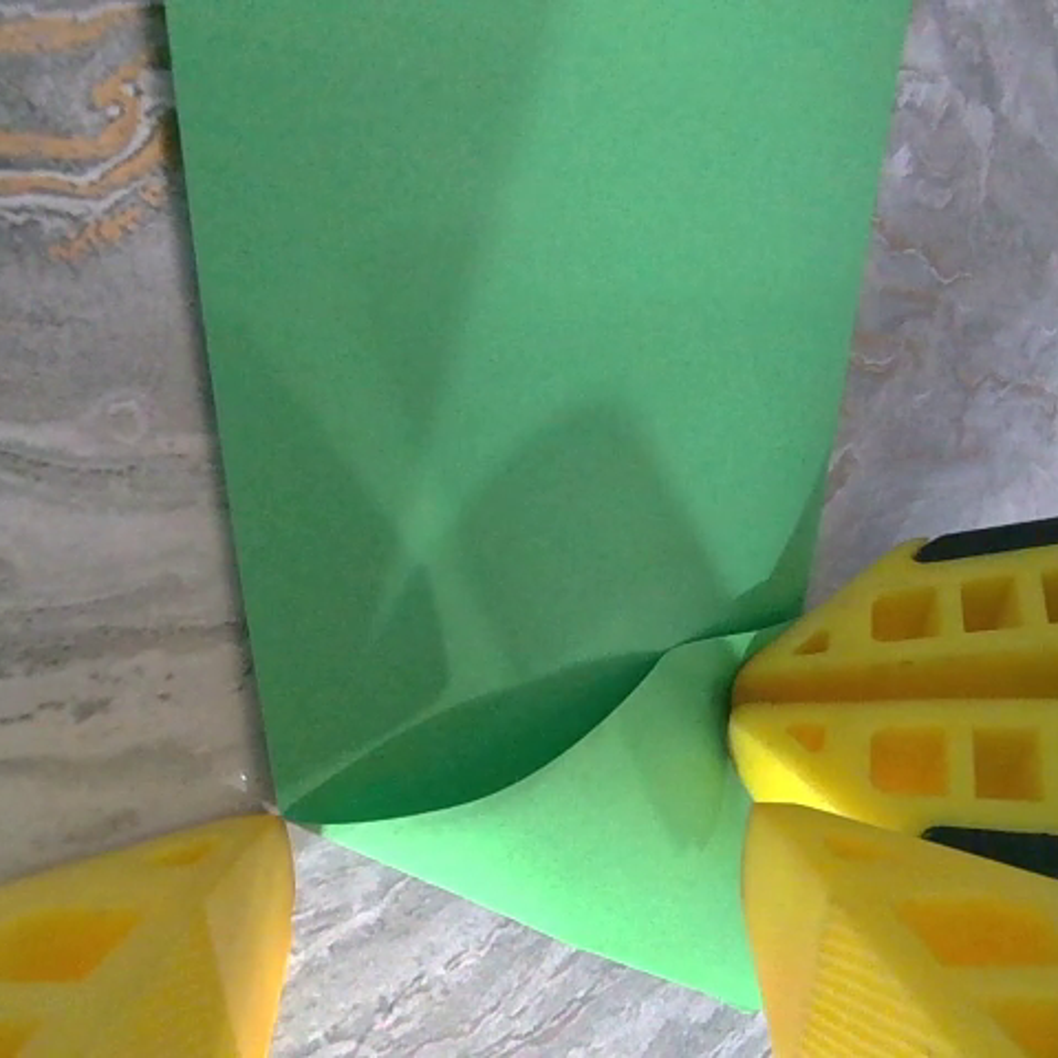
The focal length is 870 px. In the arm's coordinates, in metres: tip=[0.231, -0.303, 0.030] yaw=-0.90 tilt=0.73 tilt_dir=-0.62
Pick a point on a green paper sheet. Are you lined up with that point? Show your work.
Green paper sheet: at (530, 247)
Going straight down, the gripper lands at: (429, 796)
Offset right in the picture ≈ 0.013 m
Offset up in the picture ≈ 0.063 m
Picture right, in the arm's axes = (cos(yaw), sin(yaw)) = (cos(-0.90), sin(-0.90)) = (0.622, -0.783)
Picture up, in the arm's axes = (-sin(yaw), cos(yaw)) = (0.783, 0.622)
Move = offset right × picture right + offset up × picture up = 0.013 × (0.622, -0.783) + 0.063 × (0.783, 0.622) = (0.057, 0.029) m
Goal = tip + move = (0.231, -0.303) + (0.057, 0.029) = (0.288, -0.274) m
Distance to move = √(0.057² + 0.029²) = 0.064 m
Lined up (within 0.02 m)? 0.064 ≥ 0.02, so no
